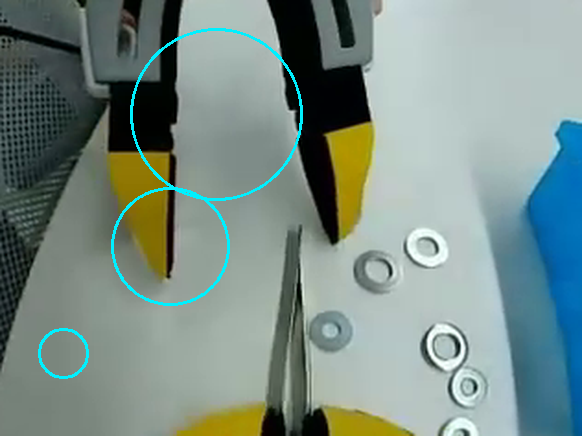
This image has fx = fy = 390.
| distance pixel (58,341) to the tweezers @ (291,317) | 9.4 centimeters |
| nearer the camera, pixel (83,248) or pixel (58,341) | pixel (58,341) |
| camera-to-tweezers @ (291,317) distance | 14.2 centimeters |
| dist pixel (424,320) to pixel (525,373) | 5.1 centimeters |
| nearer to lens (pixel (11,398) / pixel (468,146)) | pixel (11,398) |
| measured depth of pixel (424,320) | 14.3 centimeters |
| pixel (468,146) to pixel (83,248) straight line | 20.9 centimeters |
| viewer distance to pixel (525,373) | 12.9 centimeters |
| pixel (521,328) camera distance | 14.1 centimeters |
